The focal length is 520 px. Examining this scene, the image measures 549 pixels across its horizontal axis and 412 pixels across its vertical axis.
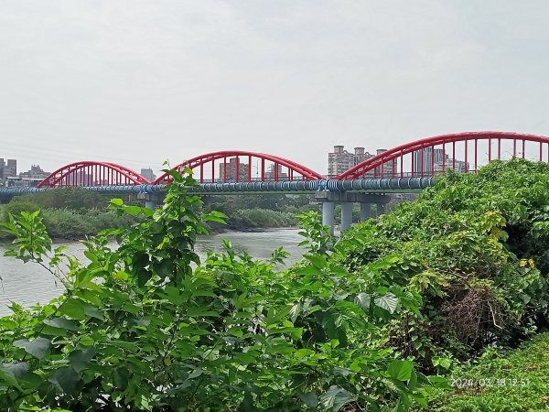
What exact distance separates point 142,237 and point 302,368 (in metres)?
0.91

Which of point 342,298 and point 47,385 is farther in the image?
point 342,298

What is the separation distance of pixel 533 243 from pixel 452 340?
2.65 metres

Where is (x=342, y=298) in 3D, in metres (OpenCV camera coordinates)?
(0.31, 0.42, 2.33)

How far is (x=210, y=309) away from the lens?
2.37 meters

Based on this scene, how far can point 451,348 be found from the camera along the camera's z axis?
16.3 ft

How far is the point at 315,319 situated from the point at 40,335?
3.92ft

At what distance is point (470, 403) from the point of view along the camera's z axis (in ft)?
11.4

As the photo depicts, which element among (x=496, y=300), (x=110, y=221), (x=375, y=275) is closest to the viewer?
(x=375, y=275)

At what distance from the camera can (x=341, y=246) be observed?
3.37m

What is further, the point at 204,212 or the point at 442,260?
the point at 442,260

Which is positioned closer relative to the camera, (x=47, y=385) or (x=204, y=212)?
(x=47, y=385)

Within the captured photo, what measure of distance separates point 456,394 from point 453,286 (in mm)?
1736

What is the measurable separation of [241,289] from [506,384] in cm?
241

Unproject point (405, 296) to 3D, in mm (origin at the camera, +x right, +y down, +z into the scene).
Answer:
(612, 420, 2400)

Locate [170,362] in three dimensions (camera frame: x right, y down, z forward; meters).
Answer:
(-0.41, 0.61, 2.03)

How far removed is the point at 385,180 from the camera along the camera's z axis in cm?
3334

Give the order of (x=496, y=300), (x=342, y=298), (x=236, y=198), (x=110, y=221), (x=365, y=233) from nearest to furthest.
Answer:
(x=342, y=298) < (x=365, y=233) < (x=496, y=300) < (x=110, y=221) < (x=236, y=198)

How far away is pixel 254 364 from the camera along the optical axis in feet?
6.95

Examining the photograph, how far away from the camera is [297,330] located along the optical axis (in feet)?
6.72

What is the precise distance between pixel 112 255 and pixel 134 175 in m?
56.0

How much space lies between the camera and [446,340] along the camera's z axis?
505 cm

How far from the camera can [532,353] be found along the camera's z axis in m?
4.72
